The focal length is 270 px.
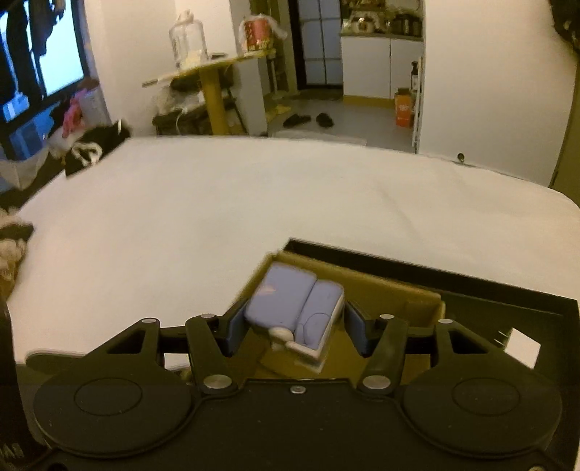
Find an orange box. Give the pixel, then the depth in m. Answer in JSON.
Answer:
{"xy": [402, 108], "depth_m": 1.758}

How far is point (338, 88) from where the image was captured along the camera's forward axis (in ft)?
9.057

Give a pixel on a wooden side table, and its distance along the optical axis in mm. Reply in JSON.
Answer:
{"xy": [214, 73], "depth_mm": 870}

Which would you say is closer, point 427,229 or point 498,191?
point 427,229

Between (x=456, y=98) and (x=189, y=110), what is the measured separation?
4.652 ft

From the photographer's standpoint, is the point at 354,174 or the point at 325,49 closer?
the point at 354,174

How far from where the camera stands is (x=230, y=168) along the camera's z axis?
0.582 metres

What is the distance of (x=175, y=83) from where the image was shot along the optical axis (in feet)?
4.606

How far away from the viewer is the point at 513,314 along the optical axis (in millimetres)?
238

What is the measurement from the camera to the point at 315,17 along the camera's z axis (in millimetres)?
2249

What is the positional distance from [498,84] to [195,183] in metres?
1.436

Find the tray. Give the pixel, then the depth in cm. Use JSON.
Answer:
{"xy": [508, 300], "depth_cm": 24.7}

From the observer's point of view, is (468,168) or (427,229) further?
(468,168)

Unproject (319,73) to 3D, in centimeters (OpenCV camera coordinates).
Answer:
(26.1, -196.1, 274.2)

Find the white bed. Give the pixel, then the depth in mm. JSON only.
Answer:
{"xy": [181, 225], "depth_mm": 445}

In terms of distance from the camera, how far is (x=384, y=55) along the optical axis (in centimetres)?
192.8

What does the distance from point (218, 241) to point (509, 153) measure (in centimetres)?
155.0

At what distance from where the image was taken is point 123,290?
1.122 feet

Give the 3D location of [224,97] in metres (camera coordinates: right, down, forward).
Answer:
(-0.438, -0.864, 1.432)

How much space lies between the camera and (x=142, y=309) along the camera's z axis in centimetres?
31.5

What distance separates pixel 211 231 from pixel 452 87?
4.429ft
